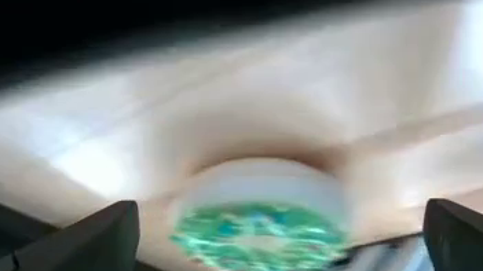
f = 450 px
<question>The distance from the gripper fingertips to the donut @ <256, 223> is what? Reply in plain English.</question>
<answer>The straight-line distance between the gripper tips and the donut @ <256, 223> is 0.6in.</answer>
